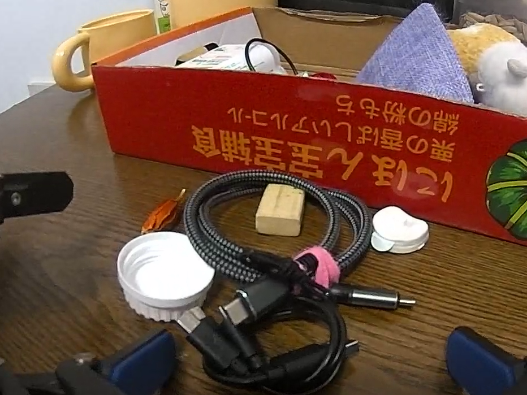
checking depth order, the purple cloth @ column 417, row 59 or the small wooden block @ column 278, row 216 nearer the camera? The small wooden block
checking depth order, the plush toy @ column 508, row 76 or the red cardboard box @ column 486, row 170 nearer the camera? The red cardboard box
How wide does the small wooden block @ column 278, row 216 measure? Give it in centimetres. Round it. 2 centimetres
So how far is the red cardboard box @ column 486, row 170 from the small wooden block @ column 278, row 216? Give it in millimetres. 101 millimetres
